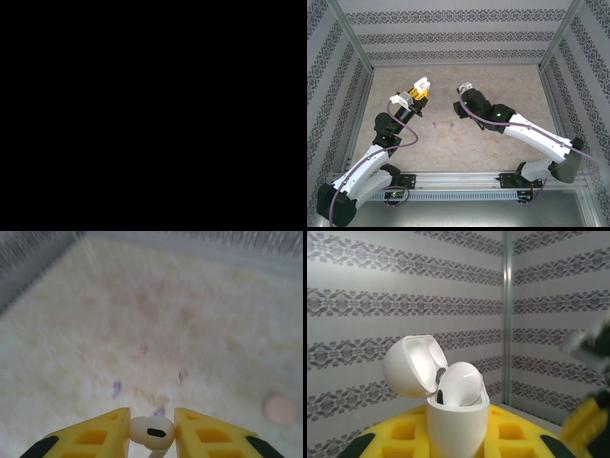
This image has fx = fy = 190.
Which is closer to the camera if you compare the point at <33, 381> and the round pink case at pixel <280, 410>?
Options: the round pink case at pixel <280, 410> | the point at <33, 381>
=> the round pink case at pixel <280, 410>
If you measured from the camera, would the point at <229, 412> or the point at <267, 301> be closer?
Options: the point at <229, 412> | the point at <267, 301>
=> the point at <229, 412>
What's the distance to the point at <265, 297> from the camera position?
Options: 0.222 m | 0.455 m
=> 0.455 m
